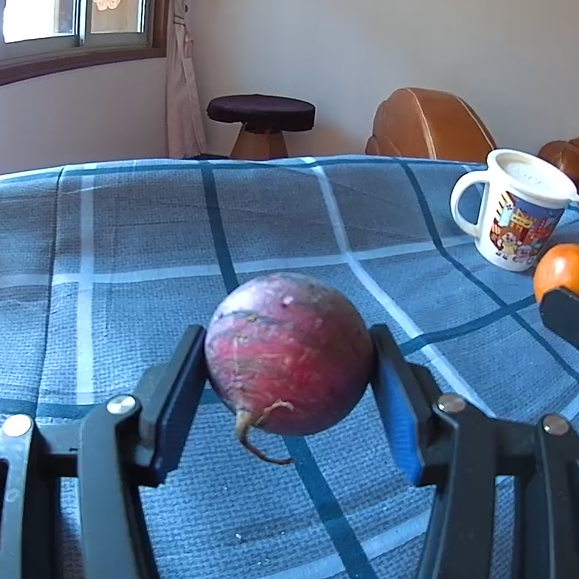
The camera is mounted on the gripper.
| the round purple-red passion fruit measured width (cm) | 4.6 |
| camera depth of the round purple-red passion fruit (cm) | 9.1 |
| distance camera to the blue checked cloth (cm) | 25.1 |
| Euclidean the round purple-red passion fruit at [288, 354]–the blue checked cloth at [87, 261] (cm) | 22.1 |
